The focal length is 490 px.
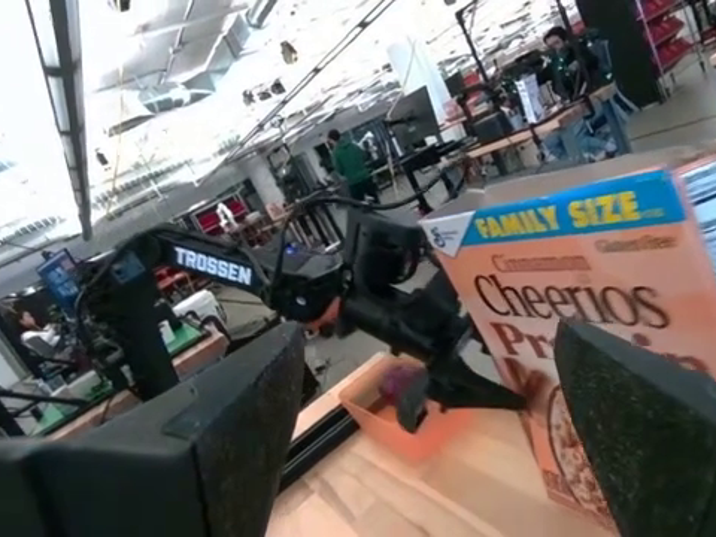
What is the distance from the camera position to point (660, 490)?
0.230 feet

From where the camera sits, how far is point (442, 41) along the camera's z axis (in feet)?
16.887

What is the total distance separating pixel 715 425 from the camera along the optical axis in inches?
2.31

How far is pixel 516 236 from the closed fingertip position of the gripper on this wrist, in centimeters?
21.4

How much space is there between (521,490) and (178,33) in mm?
5512

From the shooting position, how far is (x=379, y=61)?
5.514 metres

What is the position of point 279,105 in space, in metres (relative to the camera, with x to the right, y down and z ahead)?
(-0.886, -1.868, 5.555)

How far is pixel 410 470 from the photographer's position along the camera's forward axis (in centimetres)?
61.2

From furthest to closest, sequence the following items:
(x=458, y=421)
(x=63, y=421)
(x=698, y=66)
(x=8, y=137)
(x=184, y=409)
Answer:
1. (x=698, y=66)
2. (x=8, y=137)
3. (x=63, y=421)
4. (x=458, y=421)
5. (x=184, y=409)

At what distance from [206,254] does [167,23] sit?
16.417ft

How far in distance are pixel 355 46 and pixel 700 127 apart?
3552 millimetres

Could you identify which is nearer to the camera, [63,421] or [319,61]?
[63,421]

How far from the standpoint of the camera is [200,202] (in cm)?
551.3

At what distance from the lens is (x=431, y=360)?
1.475 feet

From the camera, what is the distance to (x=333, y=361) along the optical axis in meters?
3.468

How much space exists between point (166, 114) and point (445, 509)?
223.12 inches

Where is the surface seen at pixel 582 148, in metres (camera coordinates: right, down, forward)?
(1.671, -0.892, 3.508)

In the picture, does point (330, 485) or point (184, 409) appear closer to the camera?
point (184, 409)

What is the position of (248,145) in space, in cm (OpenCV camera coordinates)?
(-124.8, -141.2, 559.5)

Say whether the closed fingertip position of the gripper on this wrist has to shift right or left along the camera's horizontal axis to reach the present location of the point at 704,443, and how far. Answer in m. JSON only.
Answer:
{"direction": "right", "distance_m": 0.030}

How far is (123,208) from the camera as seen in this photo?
5271 mm

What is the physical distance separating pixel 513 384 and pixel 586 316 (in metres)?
0.137

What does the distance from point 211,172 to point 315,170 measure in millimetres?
1157

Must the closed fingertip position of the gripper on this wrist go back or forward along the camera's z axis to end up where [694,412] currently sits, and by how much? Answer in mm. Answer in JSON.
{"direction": "back", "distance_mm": 47}

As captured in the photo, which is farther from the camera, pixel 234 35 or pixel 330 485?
pixel 234 35

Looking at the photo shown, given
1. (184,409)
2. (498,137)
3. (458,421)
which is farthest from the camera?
(498,137)

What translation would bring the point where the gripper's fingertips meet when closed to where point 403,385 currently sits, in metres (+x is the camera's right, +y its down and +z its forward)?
(0.054, 0.157, 0.615)
